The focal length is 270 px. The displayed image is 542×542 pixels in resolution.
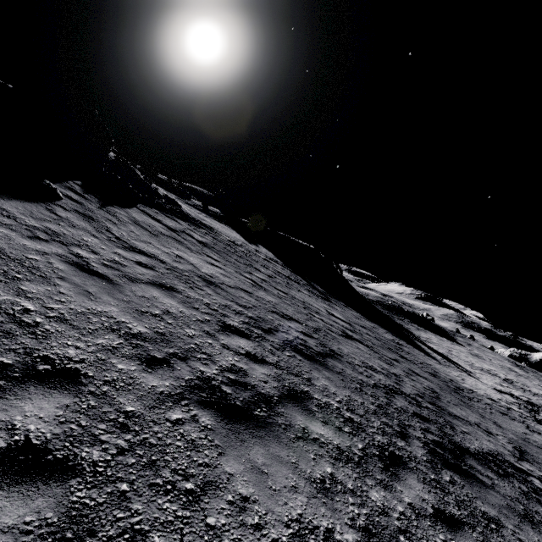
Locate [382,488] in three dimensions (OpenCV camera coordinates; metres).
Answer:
(1.76, 3.43, 4.27)

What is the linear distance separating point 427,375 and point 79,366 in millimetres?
16178

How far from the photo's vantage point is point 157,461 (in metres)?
2.80

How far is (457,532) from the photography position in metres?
4.25

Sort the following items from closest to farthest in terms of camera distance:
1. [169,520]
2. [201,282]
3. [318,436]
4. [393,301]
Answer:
[169,520] → [318,436] → [201,282] → [393,301]

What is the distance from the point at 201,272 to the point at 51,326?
6262mm

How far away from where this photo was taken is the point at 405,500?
428 centimetres

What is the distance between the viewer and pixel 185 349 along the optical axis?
4.93m

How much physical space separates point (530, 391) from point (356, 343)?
3243 cm

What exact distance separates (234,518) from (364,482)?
8.15 ft

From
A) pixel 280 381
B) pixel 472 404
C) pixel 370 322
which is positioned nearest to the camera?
pixel 280 381

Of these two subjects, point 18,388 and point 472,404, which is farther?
point 472,404

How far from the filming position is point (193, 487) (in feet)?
9.05

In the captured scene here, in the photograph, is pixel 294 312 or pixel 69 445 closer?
pixel 69 445

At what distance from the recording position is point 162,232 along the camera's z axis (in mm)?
12000

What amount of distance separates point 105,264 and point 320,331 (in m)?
8.08

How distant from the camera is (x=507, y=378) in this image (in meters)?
32.9

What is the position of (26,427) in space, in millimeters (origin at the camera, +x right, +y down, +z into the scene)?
(-2224, 1422, 2467)

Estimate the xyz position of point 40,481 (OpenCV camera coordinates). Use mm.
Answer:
(-1848, 1685, 2170)

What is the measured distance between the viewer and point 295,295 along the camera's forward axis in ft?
52.2

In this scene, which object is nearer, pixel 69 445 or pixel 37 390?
pixel 69 445

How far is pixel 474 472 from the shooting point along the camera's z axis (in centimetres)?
655

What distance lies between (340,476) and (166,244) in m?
9.59
